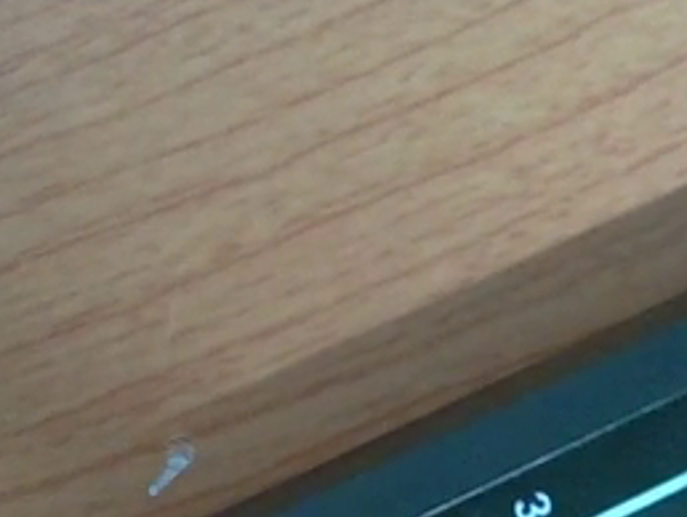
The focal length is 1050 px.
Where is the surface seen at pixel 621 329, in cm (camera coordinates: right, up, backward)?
(3.0, -0.8, -11.6)

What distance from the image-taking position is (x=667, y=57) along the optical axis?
125mm

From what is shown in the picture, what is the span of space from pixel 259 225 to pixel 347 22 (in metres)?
0.025

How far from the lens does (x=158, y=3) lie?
11.5 cm

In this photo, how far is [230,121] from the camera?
4.56 inches

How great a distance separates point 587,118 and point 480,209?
16mm

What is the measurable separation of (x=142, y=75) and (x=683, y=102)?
0.061 metres

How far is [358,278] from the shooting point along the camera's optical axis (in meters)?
0.117

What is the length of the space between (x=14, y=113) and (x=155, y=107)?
0.015 metres

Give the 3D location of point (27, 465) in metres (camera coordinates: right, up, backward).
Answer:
(-0.034, -0.022, -0.109)

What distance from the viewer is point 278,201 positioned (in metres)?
0.116

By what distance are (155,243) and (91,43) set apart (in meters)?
0.023

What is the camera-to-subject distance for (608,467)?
0.103 metres

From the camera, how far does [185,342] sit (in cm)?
11.3

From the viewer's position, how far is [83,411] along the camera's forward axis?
0.111 metres

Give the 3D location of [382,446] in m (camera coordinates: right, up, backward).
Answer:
(0.004, -0.020, -0.109)

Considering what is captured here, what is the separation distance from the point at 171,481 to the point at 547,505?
0.131 ft

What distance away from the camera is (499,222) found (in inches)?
4.72
